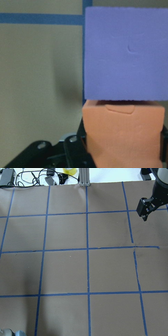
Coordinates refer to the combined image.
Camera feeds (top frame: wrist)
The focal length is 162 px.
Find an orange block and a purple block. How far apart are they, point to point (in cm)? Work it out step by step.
Orange block: pixel (123, 133), depth ≈ 11.9 cm
Purple block: pixel (130, 52), depth ≈ 10.1 cm
Offset across the image ≈ 5.5 cm
Depth offset = 11.9 − 10.1 = 1.8 cm
Total distance = √(offset across the image² + depth offset²) = √(5.5² + 1.8²) = 5.8 cm
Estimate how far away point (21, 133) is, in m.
0.174
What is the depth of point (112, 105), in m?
0.118
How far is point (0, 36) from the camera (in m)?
0.164
